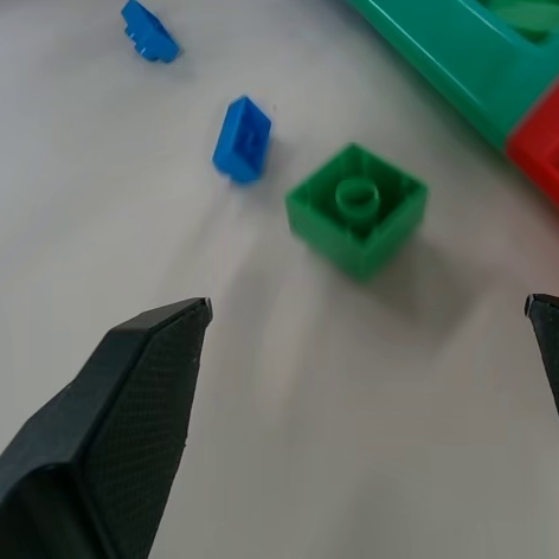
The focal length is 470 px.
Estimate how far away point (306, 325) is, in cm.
15.6
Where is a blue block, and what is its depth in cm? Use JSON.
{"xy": [241, 153], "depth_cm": 17.1}
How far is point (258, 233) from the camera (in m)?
0.174
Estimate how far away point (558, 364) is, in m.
0.090
